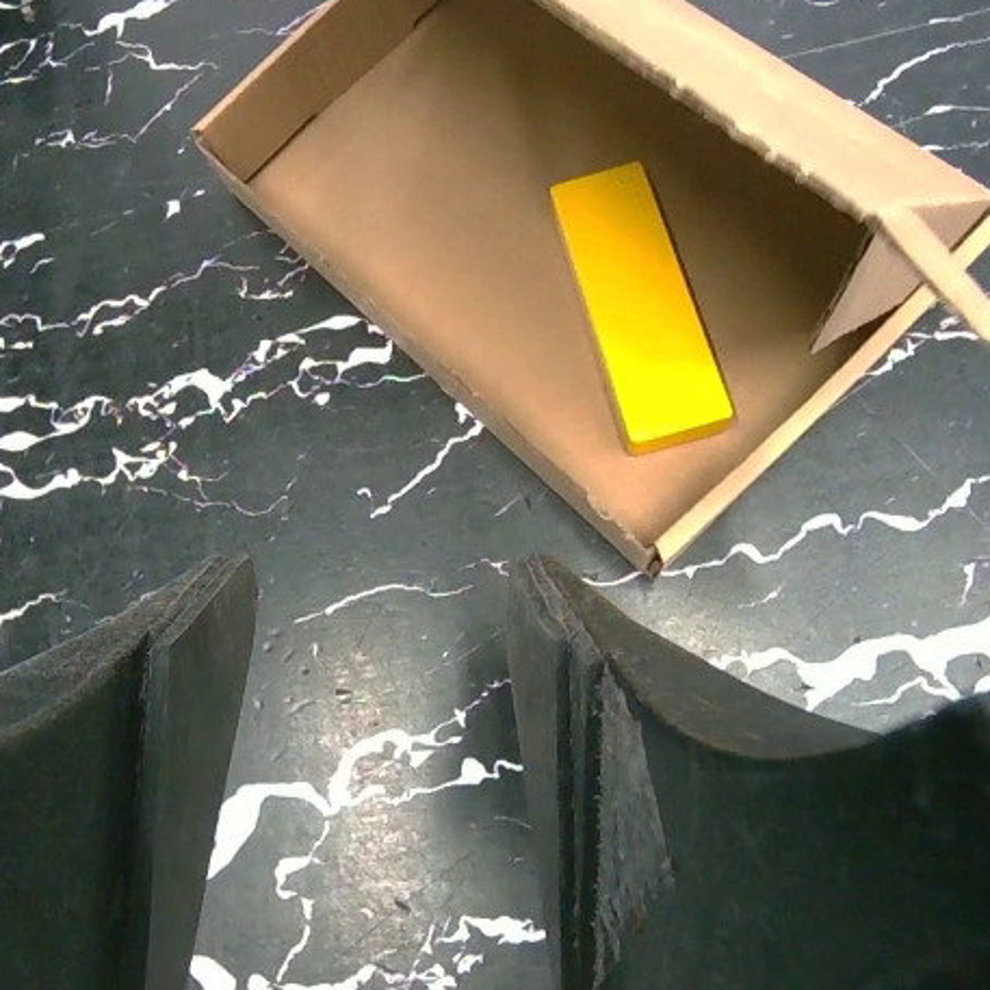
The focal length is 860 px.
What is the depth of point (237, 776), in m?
0.247
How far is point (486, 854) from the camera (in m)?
0.229
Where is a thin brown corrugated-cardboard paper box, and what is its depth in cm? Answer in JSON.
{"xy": [401, 139], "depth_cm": 29.6}
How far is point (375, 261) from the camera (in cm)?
28.4
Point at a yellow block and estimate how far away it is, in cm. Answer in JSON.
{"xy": [666, 382], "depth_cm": 23.7}
